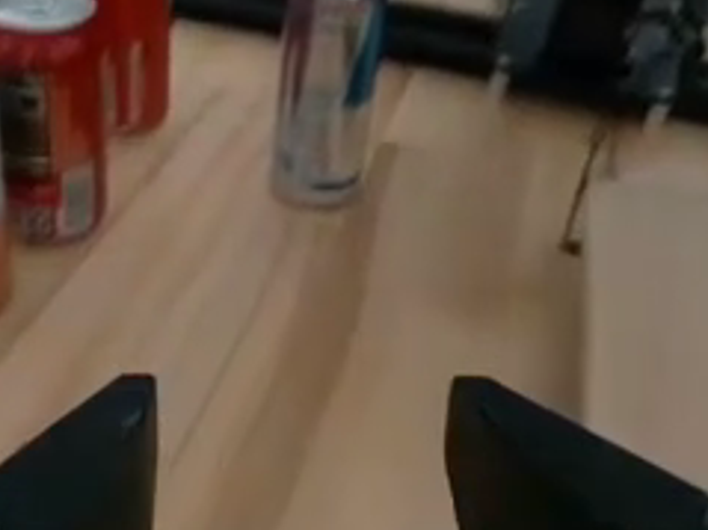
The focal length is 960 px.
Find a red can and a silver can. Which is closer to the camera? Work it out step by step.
Red can: pixel (34, 28), depth ≈ 43.7 cm
Silver can: pixel (330, 22), depth ≈ 48.2 cm
Compare the depths: 43.7 < 48.2
Closer to the camera: red can
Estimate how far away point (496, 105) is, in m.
0.662
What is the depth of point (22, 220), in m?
0.492
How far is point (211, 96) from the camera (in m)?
0.649
